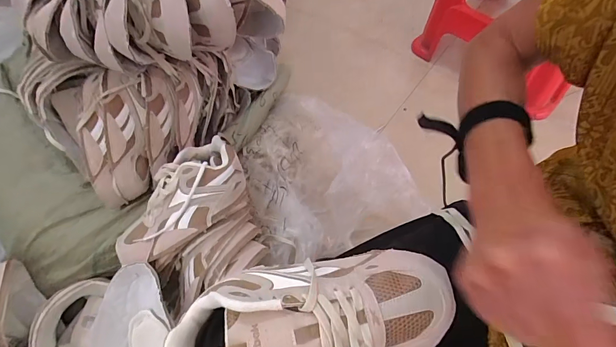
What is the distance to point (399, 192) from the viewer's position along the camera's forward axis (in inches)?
25.67

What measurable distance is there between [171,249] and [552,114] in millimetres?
928

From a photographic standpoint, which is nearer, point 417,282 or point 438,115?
point 417,282

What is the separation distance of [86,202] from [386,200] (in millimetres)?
563

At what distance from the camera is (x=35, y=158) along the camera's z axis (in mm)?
672

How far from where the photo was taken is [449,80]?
0.95 meters

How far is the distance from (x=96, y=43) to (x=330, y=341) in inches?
19.87

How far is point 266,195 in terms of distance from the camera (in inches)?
25.46

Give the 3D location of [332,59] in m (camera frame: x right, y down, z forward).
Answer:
(0.075, -0.344, 1.056)

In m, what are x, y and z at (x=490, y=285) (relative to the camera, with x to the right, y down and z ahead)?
(0.102, 0.063, 0.195)

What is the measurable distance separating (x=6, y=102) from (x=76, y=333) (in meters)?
0.47

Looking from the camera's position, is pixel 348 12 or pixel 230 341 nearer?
pixel 230 341

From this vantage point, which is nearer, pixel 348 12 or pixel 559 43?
pixel 559 43

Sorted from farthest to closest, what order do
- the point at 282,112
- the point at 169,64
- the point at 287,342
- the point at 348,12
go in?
the point at 348,12 > the point at 282,112 > the point at 169,64 > the point at 287,342

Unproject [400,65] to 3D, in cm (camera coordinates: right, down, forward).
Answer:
(27.5, -32.0, 104.0)

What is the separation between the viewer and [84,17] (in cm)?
55.3

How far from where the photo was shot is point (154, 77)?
0.59 m

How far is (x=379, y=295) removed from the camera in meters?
0.30

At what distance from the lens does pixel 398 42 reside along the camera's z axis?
3.570ft

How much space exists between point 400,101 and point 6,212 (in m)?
0.93

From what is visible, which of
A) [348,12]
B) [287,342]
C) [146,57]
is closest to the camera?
[287,342]

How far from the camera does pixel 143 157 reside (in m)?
0.62

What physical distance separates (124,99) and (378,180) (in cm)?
47.1
